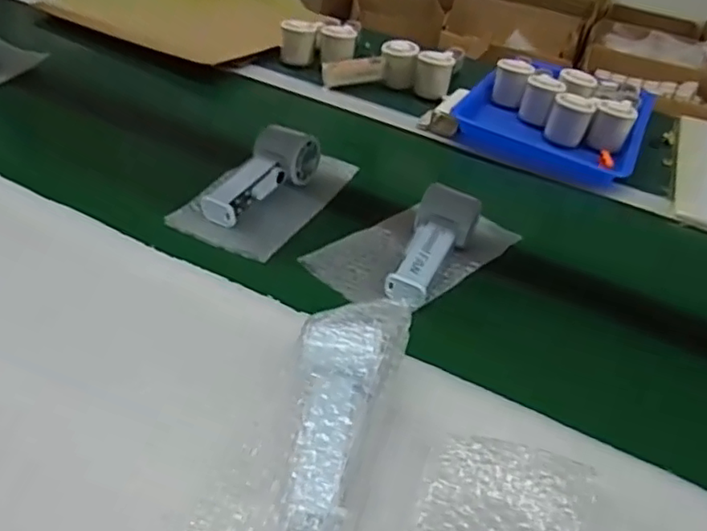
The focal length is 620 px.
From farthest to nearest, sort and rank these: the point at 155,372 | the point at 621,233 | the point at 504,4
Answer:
the point at 504,4 → the point at 621,233 → the point at 155,372

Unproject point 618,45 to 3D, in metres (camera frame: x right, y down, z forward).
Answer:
(1.039, -0.863, 2.385)

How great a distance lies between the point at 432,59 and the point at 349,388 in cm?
65.6

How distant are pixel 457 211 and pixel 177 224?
28.8 cm

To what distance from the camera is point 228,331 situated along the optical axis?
0.57 meters

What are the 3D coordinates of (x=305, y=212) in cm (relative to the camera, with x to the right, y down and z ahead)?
(-5.1, -5.7, 68.0)

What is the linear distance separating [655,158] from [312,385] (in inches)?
25.99

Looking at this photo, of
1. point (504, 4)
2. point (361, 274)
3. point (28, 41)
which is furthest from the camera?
point (504, 4)

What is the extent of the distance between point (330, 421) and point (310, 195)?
358 millimetres

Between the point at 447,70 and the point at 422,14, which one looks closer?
the point at 447,70

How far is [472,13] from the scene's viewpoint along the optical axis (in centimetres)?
246.8

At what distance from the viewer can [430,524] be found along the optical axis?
15.20 inches

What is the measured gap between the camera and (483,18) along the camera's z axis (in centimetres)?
244.9

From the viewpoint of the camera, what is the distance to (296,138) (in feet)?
2.28

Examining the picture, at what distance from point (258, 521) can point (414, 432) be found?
0.14 meters

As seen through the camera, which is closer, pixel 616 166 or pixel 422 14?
pixel 616 166

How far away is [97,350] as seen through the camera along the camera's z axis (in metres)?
0.55

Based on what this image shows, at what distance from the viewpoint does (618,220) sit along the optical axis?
2.417 feet

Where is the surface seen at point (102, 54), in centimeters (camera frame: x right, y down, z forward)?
(-41.2, -34.8, 105.7)

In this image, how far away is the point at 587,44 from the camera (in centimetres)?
221.2

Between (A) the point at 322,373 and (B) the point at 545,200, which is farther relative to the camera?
(B) the point at 545,200

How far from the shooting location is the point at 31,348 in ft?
1.74

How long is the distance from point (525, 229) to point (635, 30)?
2.17 meters
